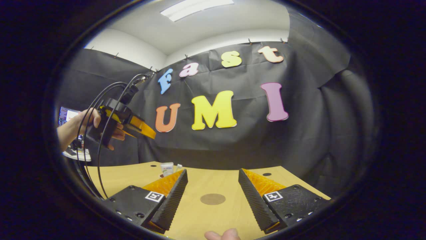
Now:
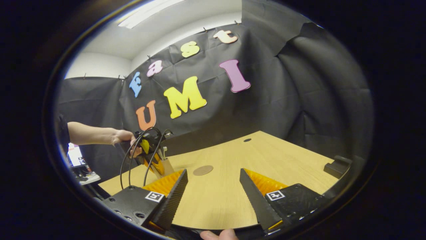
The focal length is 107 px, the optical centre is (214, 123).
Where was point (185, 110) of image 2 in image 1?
[210, 125]
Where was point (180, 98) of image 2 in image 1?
[209, 110]
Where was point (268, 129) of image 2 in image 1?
[289, 166]
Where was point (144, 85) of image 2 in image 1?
[174, 84]
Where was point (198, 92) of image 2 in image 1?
[230, 110]
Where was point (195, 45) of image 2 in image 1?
[238, 56]
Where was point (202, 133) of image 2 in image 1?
[220, 155]
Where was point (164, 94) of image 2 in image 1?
[192, 100]
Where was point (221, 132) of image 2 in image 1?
[241, 159]
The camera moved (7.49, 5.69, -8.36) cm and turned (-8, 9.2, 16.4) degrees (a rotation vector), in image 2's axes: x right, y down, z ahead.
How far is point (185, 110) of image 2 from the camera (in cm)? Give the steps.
Same point in image 1: (210, 125)
Lens distortion: small
Corrected for the turn = (210, 125) rotated by (8, -9.2, -16.4) degrees = (191, 114)
Parallax in x = 191 - 185 = 6 px, too small to triangulate
Estimated depth ≈ 85.7 cm
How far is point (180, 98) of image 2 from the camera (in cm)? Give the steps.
Same point in image 1: (209, 110)
Lens distortion: too large to triangulate
Estimated depth ≈ 87.4 cm
